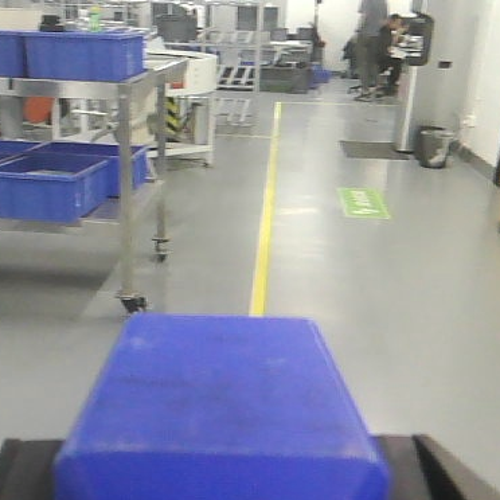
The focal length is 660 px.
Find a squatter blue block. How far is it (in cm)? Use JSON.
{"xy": [221, 464], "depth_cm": 7.8}
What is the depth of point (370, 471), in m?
0.079
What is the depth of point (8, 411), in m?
1.970
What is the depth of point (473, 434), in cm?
191.9
